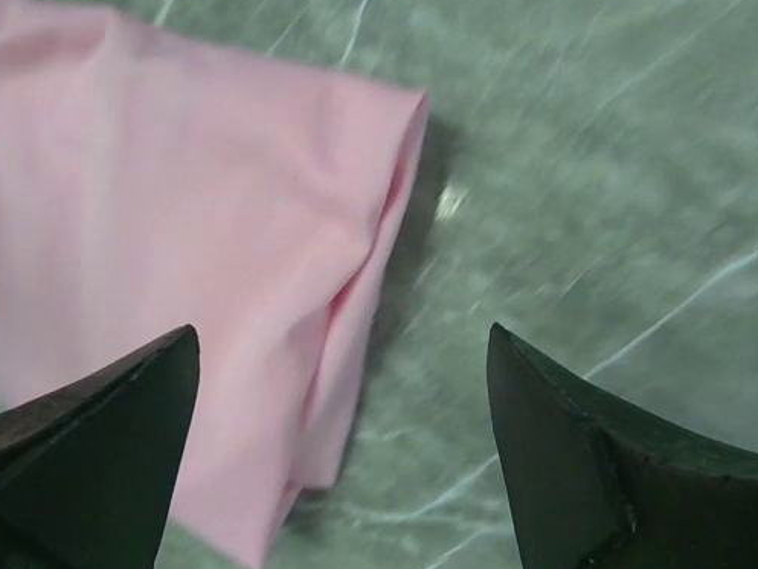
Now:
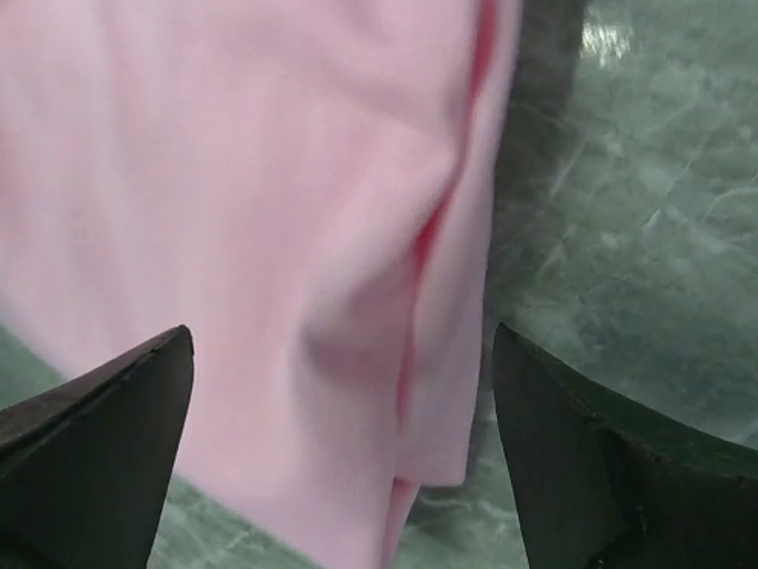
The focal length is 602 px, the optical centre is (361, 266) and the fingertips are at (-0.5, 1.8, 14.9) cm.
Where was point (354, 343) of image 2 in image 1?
[282, 365]
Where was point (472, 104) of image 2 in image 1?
[382, 219]
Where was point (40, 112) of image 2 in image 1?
[31, 168]
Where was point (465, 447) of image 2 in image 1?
[339, 458]
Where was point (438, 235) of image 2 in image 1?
[350, 296]
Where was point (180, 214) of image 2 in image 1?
[151, 263]
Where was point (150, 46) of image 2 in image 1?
[157, 141]
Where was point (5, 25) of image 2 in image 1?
[14, 96]
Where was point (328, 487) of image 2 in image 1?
[238, 476]
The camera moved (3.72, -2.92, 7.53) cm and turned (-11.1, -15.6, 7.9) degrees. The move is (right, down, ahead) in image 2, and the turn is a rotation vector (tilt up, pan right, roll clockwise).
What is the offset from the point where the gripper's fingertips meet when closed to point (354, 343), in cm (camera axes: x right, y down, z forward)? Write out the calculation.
Match in image 1: (282, 365)
Lens distortion: small
Without the rotation = (282, 365) rotated by (11.1, 15.6, -7.9) degrees = (453, 246)
Shift in x = 453 - 354 = 99 px
Pixels from centre = 453 - 361 = 92 px
Depth = (focal length * move right - pixels from centre * move ahead) / shift = (602 * 3.72 - 92 * 7.53) / 99 = (2239.44 - 692.76) / 99 = 1546.68 / 99 = 15.6 cm
Right of the camera = (x - centre x) * depth / focal length = (354 - 361) * 15.6 / 602 = -0.2 cm
Down from the camera = (y - centre y) * depth / focal length = (343 - 266) * 15.6 / 602 = 2.0 cm
Offset = (right, down, depth) - fingertips = (-0.2, 2.0, 15.6) - (-0.5, 1.8, 14.9) = (0.3, 0.2, 0.7) cm
Would closing now pinch that exact spot? yes
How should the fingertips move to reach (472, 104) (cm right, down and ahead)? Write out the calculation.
Match in image 1: (382, 219)
Lens distortion: small
Without the rotation = (382, 219) rotated by (11.1, 15.6, -7.9) degrees = (540, 78)
Shift in x = 540 - 472 = 68 px
Pixels from centre = 540 - 361 = 179 px
Depth = (focal length * move right - pixels from centre * move ahead) / shift = (602 * 3.72 - 179 * 7.53) / 68 = (2239.44 - 1347.87) / 68 = 891.57 / 68 = 13.1 cm
Right of the camera = (x - centre x) * depth / focal length = (472 - 361) * 13.1 / 602 = 2.4 cm
Down from the camera = (y - centre y) * depth / focal length = (104 - 266) * 13.1 / 602 = -3.5 cm
Offset = (right, down, depth) - fingertips = (2.4, -3.5, 13.1) - (-0.5, 1.8, 14.9) = (2.9, -5.3, -1.8) cm
Would closing now pinch that exact spot? no
